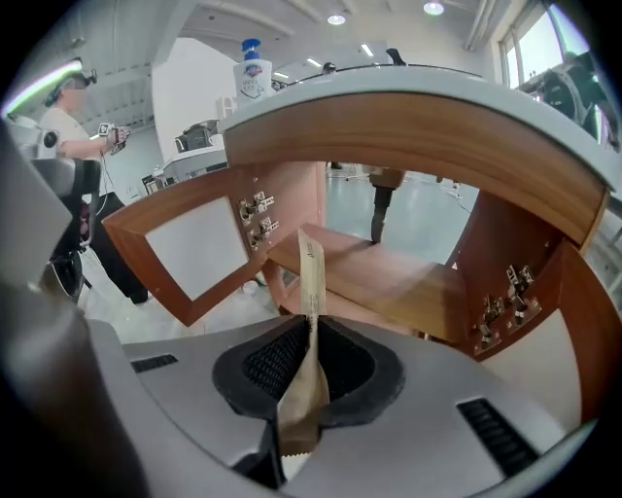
how much deeper in the frame is the spot at pixel [202, 328] than the spot at pixel [242, 246]
Use mm. Number only.
278

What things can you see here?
Gripper, thin tan item, wooden cabinet, open doors, hinges, shelf, pump bottle, person, windows, ceiling lights

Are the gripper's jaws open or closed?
The jaws are closed around a thin tan item.

I'd like the distance from the camera to the smooth inner shelf at [389, 276]. Use mm. Number only.
332

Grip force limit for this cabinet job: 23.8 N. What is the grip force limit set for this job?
23.8 N

Depth estimate for the spot at pixel [196, 189], please. Use mm. Number only.
206

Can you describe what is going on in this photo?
A gripper is in front of a wooden cabinet whose two doors are swung open, showing a shelf inside. A pump bottle with a blue top stands on the pale countertop. A person wearing something on their head stands off to the left in a bright room with ceiling lights.

